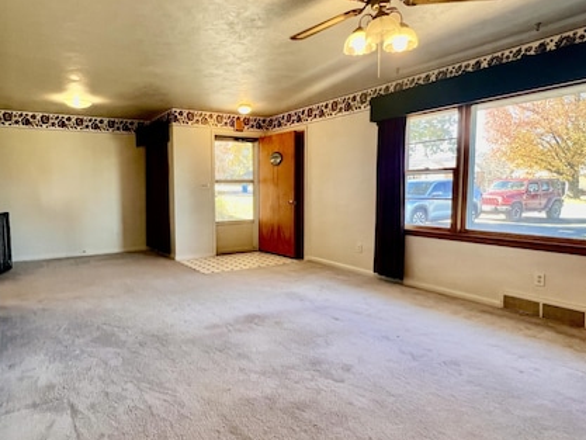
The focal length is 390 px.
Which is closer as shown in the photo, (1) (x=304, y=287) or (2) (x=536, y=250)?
(2) (x=536, y=250)

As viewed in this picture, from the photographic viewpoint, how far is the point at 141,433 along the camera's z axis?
1756mm

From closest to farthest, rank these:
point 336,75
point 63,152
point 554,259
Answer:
point 554,259
point 336,75
point 63,152

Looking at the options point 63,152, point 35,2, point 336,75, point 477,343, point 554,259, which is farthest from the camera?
point 63,152

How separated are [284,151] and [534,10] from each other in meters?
3.69

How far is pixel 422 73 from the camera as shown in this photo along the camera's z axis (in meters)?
4.51

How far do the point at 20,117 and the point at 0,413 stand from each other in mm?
5189

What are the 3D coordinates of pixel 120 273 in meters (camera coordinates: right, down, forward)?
(-2.32, 0.71, 4.87)

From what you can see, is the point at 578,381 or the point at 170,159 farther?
the point at 170,159

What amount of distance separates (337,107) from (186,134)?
7.58ft

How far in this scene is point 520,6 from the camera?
3.01 metres

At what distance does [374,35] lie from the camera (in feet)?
7.80

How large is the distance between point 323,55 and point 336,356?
106 inches

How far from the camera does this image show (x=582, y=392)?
244cm

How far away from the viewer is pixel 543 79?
355 centimetres

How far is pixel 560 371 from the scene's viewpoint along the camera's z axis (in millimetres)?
2694

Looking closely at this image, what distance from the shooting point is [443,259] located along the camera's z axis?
4443 mm

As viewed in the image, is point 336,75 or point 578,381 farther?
point 336,75

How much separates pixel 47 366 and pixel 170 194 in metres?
3.85

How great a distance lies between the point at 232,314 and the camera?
347 centimetres

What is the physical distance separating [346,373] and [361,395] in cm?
26

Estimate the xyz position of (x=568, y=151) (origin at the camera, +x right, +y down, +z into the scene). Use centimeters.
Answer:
(226, -58, 367)

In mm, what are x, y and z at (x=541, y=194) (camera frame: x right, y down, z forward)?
(2163, -225, 3846)
